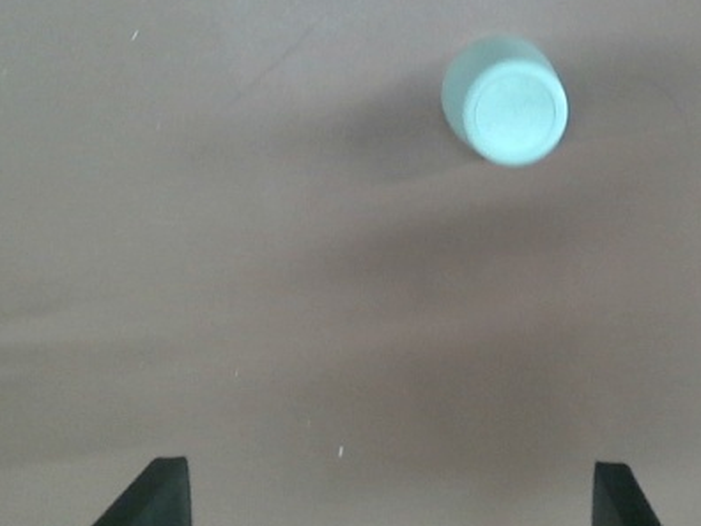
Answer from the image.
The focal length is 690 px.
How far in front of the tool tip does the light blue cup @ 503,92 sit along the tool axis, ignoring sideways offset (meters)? Around 0.211 m
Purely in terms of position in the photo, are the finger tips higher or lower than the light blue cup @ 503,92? Lower
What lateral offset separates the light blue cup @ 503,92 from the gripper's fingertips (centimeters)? Right: 4.4 cm
